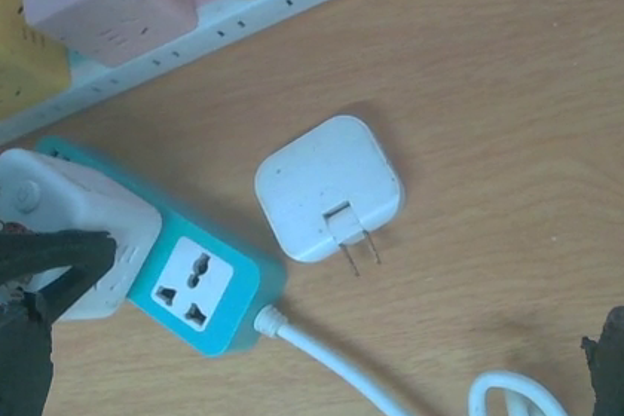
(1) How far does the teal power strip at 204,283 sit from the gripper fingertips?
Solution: 18.9 centimetres
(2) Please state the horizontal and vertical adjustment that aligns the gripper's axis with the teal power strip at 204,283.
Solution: left by 5.4 centimetres / down by 11.1 centimetres
